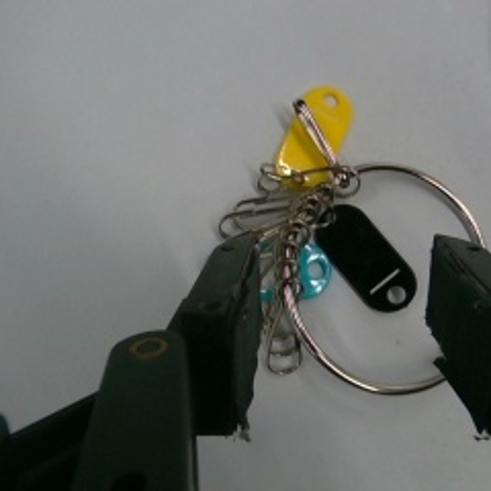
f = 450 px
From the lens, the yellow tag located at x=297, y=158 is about 17 cm away.
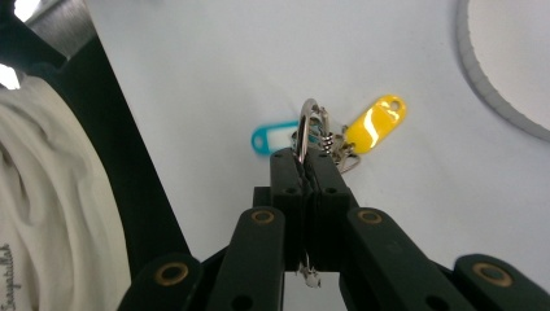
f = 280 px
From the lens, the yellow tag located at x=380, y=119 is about 19 cm away.
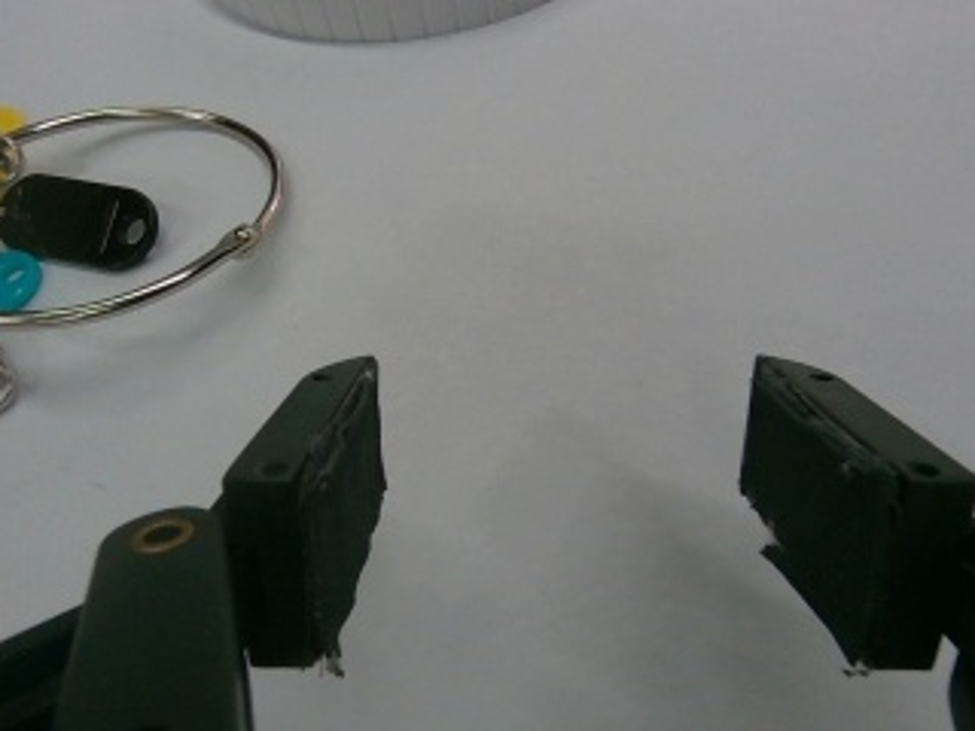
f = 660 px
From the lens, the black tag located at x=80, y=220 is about 17 cm away.
